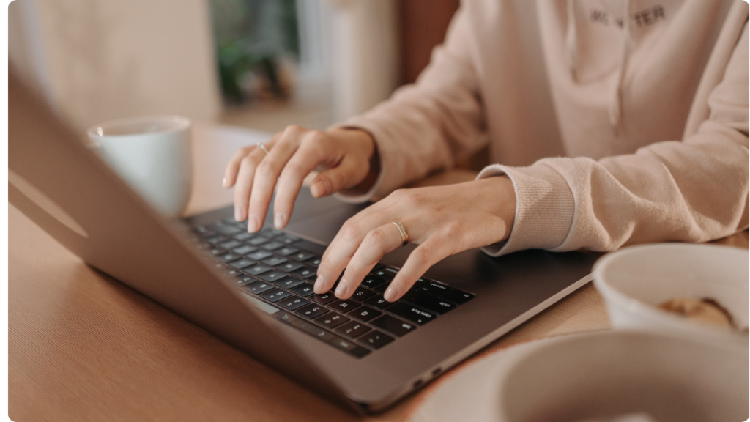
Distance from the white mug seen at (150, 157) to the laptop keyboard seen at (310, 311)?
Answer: 34.8 cm
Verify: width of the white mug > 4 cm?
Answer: Yes
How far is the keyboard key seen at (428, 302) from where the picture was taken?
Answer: 57.7 cm
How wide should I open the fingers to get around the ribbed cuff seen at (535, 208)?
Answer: 8.8 cm
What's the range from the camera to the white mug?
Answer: 82.5 cm
